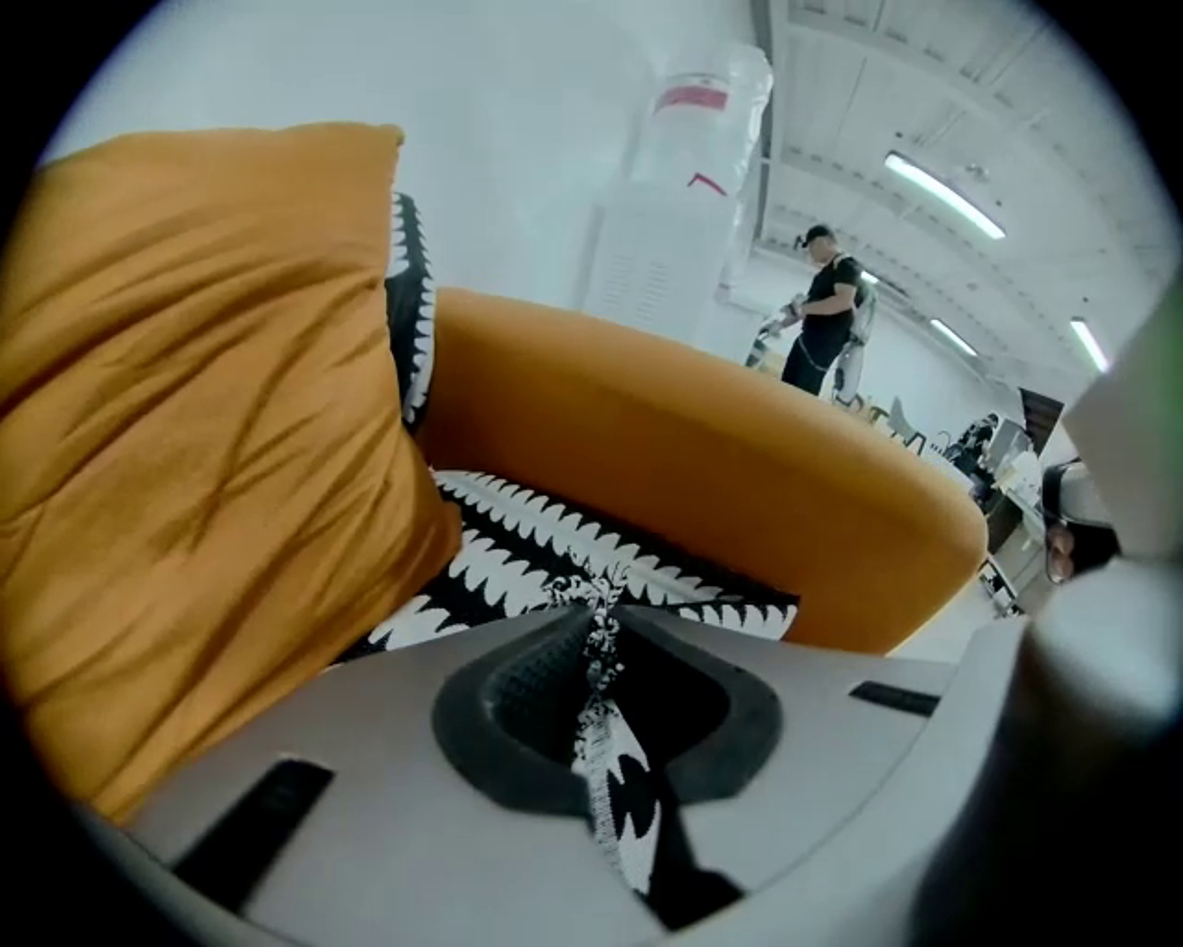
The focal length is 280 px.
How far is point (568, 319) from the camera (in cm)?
24.1
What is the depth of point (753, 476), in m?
0.19
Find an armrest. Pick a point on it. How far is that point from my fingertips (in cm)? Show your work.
Where the fingertips would meet: at (619, 600), depth ≈ 11.0 cm
Armrest: at (655, 431), depth ≈ 21.2 cm
Forward = object depth - fingertip depth = 21.2 - 11.0 = 10.2 cm
Right of the fingertips ≈ 3.5 cm
Down from the fingertips ≈ -8.4 cm
Straight-line distance = sqrt(forward^2 + right^2 + down^2) = sqrt(10.2^2 + 3.5^2 + (-8.4)^2) = 13.7 cm
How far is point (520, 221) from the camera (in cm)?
39.6
